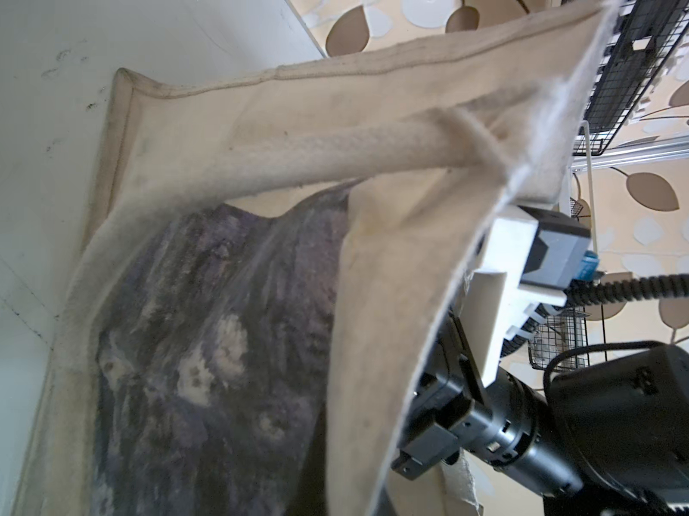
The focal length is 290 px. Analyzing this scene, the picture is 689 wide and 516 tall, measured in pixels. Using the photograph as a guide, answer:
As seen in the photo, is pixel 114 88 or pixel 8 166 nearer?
pixel 8 166

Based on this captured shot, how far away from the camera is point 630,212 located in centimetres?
70.3

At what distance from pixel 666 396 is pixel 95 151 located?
36.7 centimetres

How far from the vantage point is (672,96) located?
1.833 feet

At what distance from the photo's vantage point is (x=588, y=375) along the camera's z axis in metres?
0.17

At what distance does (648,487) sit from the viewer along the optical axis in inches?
5.75

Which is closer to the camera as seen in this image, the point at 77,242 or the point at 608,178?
the point at 77,242

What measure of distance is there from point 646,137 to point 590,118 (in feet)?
1.57

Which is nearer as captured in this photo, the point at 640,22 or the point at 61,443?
the point at 61,443

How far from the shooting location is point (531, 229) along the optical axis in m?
0.12

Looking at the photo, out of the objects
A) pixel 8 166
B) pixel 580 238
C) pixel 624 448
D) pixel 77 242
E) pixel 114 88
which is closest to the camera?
pixel 580 238

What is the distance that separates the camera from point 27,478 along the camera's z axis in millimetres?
174

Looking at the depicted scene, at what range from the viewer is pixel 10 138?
174 mm

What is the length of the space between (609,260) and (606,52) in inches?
22.81

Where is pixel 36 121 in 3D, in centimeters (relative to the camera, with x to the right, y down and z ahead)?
(-19.7, -8.2, 18.4)

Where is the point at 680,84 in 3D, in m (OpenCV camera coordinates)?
(0.618, -0.300, 0.530)

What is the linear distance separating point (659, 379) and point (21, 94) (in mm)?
386

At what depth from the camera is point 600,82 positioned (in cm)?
33.9

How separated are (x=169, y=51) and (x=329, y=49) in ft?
1.09

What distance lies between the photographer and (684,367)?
14.2 centimetres

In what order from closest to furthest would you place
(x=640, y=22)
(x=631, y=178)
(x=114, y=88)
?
(x=114, y=88) → (x=640, y=22) → (x=631, y=178)

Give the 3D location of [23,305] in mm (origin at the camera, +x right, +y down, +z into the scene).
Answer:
(-198, 27, 176)

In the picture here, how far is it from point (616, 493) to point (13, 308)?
14.67 inches
